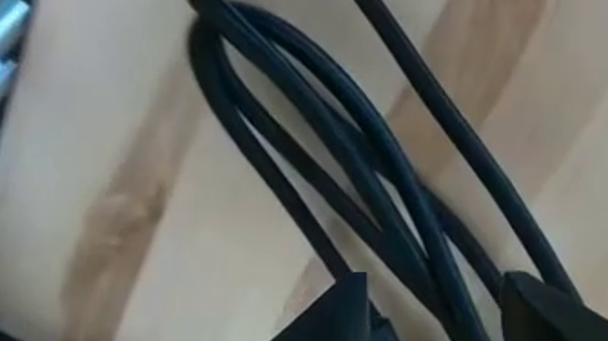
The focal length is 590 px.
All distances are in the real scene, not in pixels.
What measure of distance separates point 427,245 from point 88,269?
0.113 meters

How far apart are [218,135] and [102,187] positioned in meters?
0.043

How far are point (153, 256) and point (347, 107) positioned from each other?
8.2 centimetres

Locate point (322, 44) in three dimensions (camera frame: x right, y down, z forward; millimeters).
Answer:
(5, -32, 155)

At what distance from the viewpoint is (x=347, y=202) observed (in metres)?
0.161

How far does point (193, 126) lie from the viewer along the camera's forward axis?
0.566 ft

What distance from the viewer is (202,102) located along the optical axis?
0.558ft

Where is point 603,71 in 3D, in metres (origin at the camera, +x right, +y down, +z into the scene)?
(0.071, -0.024, 0.134)

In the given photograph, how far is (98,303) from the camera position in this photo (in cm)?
20.2

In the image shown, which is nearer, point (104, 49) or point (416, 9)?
point (416, 9)

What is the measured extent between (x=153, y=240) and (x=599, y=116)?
133 millimetres

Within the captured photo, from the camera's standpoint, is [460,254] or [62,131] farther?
[62,131]

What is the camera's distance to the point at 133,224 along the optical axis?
0.618ft

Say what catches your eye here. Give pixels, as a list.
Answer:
- black cable (360, 189)

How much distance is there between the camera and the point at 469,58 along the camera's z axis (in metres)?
0.143

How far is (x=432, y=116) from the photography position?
150 millimetres

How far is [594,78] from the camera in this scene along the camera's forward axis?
0.135m
